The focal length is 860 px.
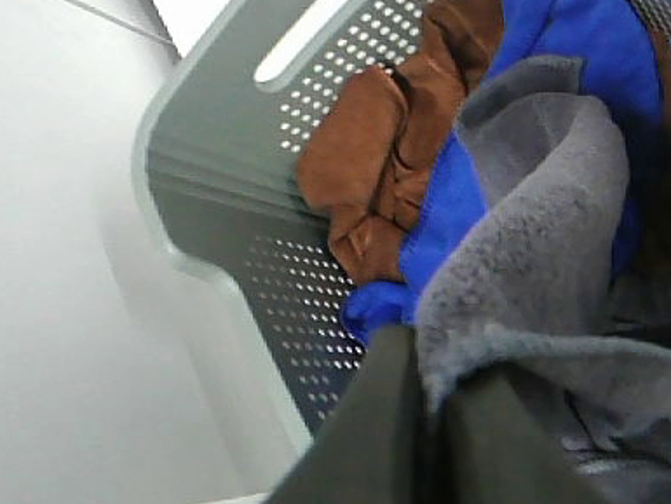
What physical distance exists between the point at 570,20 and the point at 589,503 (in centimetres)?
40.7

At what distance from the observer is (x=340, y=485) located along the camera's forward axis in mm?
81

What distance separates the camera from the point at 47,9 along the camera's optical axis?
2.124 ft

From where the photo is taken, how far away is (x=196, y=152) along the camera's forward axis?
18.71 inches

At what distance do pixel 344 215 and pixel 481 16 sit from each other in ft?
0.475

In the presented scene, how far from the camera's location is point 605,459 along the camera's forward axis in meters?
0.419

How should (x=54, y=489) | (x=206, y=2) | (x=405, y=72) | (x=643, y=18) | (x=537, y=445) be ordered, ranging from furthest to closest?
(x=206, y=2) → (x=405, y=72) → (x=643, y=18) → (x=54, y=489) → (x=537, y=445)

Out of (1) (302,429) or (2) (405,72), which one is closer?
(1) (302,429)

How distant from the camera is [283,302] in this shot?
1.548 ft

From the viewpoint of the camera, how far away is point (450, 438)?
9.1cm

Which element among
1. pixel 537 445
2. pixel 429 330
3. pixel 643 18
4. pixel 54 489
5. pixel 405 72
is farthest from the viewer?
pixel 405 72

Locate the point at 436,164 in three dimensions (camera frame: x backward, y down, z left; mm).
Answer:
(-500, -51, -59)

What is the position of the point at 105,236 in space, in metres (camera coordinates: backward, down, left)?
(-0.531, -0.010, 0.136)

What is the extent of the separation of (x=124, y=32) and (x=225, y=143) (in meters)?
0.287

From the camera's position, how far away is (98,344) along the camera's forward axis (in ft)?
1.542

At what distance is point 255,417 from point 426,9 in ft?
0.846

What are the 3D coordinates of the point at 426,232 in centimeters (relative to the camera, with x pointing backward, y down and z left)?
(-48.9, -1.1, -5.2)

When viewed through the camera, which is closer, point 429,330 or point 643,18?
point 429,330

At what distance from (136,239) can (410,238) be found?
0.575 feet

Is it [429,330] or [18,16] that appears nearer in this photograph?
[429,330]

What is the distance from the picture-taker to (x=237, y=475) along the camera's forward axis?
0.498 meters

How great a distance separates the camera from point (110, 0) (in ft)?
2.421

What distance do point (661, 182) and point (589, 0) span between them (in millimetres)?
103
